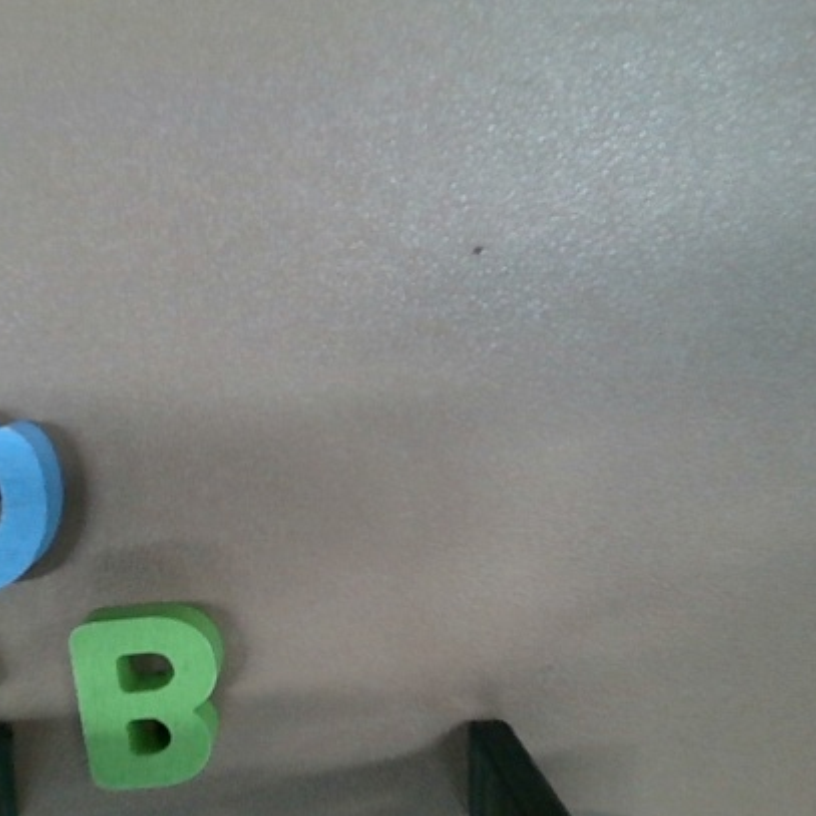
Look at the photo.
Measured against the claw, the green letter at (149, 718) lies left.
